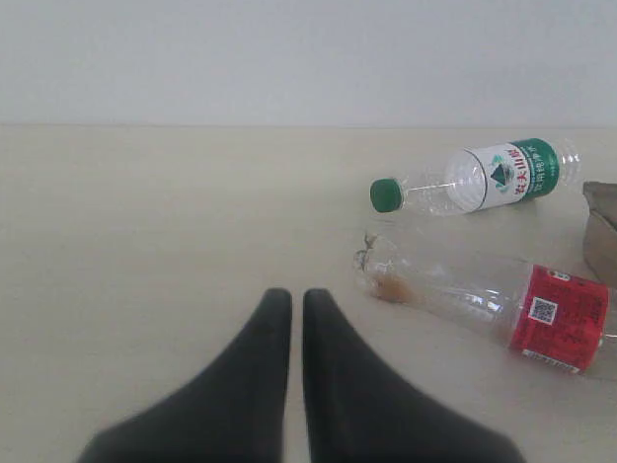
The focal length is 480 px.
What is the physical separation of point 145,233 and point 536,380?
354 mm

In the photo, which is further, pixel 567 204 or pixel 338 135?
pixel 338 135

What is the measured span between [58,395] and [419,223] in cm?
33.9

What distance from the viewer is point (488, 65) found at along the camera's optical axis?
622mm

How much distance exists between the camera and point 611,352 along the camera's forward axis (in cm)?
35.6

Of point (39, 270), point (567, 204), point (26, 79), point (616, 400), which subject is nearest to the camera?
point (616, 400)

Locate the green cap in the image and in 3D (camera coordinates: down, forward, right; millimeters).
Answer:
(386, 195), at (-34, 467, 75)

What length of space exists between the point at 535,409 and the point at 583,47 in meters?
0.49

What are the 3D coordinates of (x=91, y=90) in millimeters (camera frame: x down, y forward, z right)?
(-190, 648, -292)

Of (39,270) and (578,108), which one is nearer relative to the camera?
(39,270)

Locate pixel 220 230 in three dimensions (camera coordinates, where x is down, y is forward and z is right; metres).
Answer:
(-0.001, 0.476, -0.086)

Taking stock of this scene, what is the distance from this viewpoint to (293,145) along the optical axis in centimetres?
63.4

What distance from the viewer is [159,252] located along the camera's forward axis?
1.470 feet

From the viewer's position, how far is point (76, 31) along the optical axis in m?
0.60

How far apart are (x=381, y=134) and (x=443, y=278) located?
0.30 meters

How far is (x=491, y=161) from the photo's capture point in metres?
0.47

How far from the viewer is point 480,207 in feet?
1.62

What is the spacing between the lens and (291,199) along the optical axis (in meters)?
0.53
